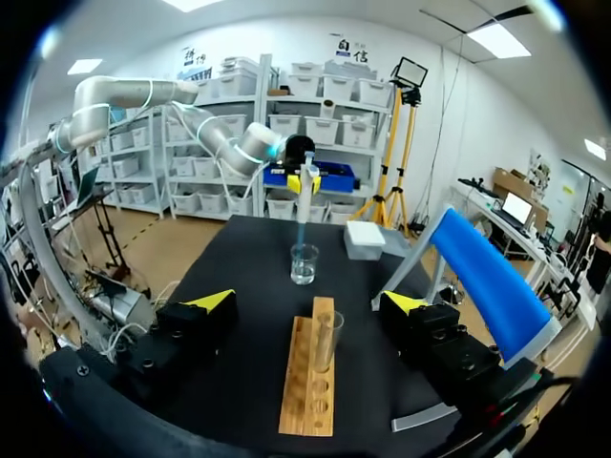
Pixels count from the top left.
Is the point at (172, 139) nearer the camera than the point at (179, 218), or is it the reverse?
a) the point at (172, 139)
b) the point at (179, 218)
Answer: a
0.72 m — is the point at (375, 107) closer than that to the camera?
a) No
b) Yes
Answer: a
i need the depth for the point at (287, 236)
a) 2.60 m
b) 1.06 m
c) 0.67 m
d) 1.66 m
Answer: c
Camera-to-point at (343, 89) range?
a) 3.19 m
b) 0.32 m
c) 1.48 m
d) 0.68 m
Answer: c
